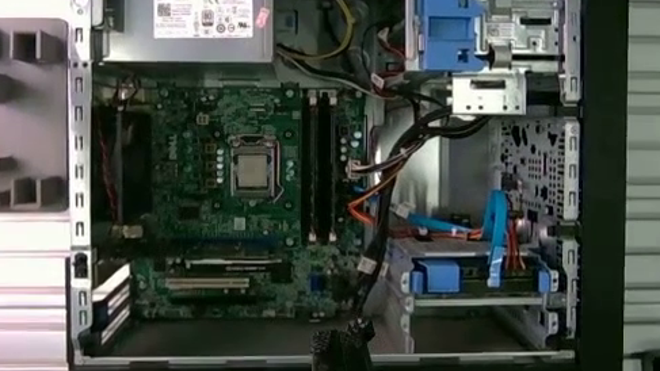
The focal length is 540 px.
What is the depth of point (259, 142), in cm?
56.4
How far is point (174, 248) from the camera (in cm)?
56.4
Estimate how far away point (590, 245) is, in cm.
42.5
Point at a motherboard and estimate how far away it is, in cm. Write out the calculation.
Location: (259, 238)
Edge pixels: (249, 87), (249, 317)
Apparent size = 317 - 87 = 230 px
True size ≈ 24.3 cm
Depth = focal length · true size / apparent size = 540 · 24.3 / 230 = 57.1 cm
